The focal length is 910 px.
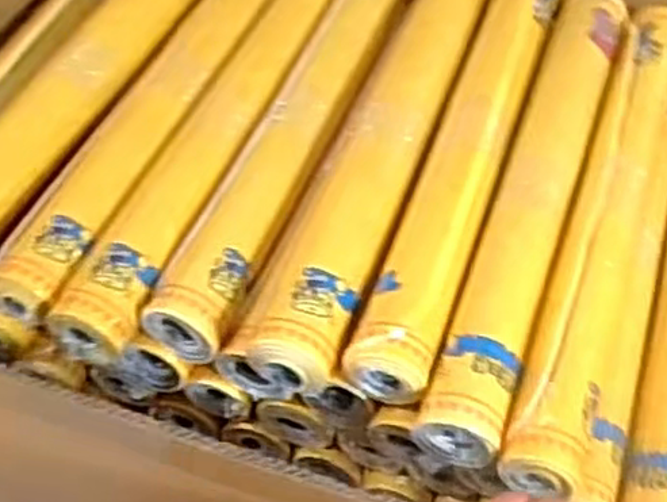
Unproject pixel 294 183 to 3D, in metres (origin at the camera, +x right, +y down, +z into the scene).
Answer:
(-0.032, -0.055, 0.762)

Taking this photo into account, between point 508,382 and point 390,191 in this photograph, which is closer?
point 508,382

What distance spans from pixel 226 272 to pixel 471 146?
22.6cm

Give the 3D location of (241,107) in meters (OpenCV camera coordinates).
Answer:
(-0.081, -0.126, 0.819)

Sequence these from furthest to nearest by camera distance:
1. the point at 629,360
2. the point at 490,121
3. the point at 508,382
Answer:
the point at 490,121 → the point at 629,360 → the point at 508,382

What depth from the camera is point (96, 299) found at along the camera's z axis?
67.4cm

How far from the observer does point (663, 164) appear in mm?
789

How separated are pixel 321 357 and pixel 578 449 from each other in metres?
0.18

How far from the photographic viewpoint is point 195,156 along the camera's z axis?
77.8 centimetres

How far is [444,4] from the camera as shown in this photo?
2.882 ft

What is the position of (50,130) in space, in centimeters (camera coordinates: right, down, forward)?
(-24.5, -10.3, 81.0)

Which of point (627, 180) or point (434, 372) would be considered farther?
point (627, 180)

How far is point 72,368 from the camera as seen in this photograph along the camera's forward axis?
777mm

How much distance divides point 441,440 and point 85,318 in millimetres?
272

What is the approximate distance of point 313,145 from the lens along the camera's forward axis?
79.1 centimetres

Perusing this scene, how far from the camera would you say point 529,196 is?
2.404 ft

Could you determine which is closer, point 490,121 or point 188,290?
point 188,290

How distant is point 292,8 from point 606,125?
0.33 meters

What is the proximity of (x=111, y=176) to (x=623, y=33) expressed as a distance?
481 mm

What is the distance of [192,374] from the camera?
726 mm

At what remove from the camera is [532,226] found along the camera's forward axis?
714 millimetres

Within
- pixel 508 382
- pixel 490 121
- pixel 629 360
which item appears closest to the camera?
pixel 508 382

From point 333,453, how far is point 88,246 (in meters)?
0.26
